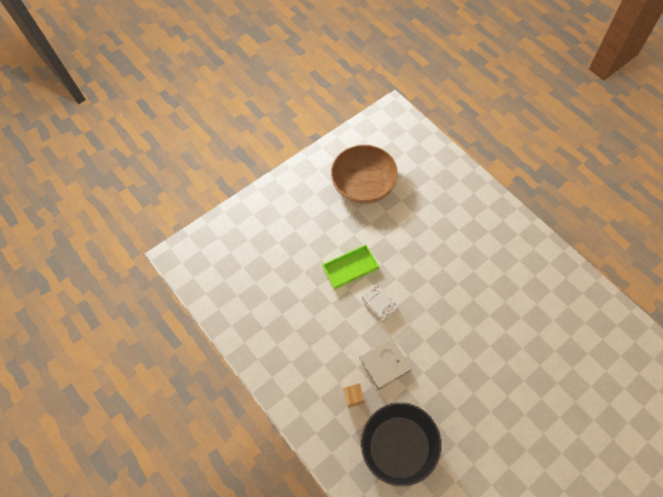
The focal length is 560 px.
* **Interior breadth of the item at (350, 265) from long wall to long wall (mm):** 54 mm
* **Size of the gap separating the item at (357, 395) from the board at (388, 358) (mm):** 28 mm
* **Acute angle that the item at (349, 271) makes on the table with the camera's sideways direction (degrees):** 26°
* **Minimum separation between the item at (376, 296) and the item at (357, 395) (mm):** 143 mm
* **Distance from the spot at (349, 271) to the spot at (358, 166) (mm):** 275 mm
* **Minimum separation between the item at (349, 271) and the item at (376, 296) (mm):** 38 mm
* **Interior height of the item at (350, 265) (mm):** 15 mm
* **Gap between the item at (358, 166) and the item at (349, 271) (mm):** 96 mm
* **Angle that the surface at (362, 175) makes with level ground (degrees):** 0°
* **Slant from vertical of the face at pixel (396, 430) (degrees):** 90°
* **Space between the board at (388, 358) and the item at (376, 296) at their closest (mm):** 42 mm
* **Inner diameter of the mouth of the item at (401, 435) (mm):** 140 mm
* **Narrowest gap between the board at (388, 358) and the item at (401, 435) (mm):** 49 mm
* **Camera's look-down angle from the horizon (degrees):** 63°
